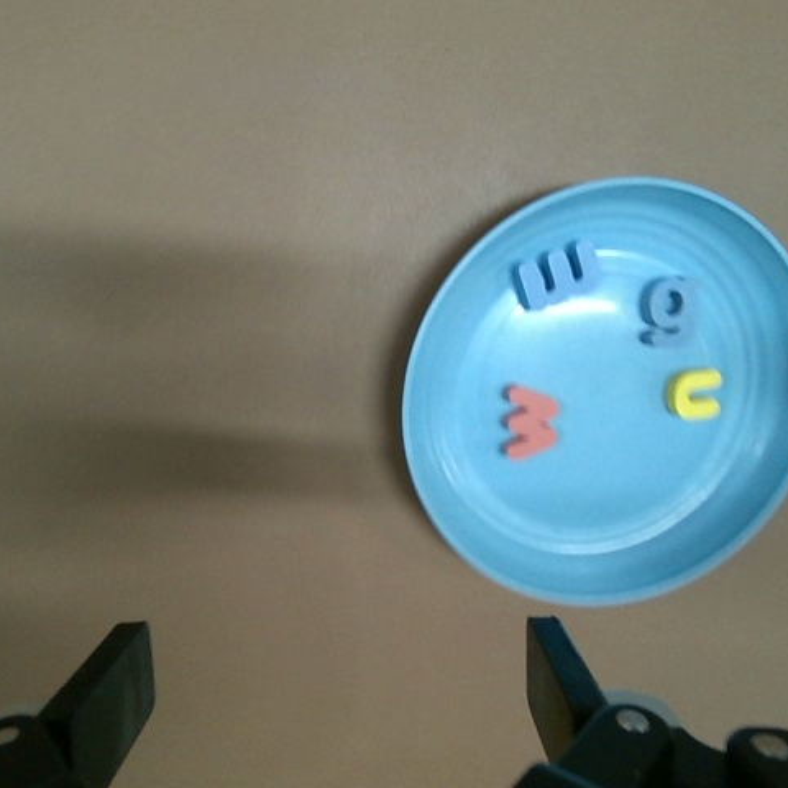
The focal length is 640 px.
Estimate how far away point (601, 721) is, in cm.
10.6
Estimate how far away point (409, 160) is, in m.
0.276
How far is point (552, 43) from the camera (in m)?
0.272
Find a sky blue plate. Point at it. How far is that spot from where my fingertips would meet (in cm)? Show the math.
Where the fingertips would meet: pixel (341, 627), depth ≈ 16.4 cm
Sky blue plate: pixel (632, 491), depth ≈ 31.2 cm
Ahead = object depth − fingertip depth = 31.2 − 16.4 = 14.8 cm
Right of the fingertips ≈ 13.4 cm
Down from the fingertips ≈ -1.3 cm
Straight-line distance = √(ahead² + right² + down²) = √(14.8² + 13.4² + (-1.3)²) = 20.0 cm
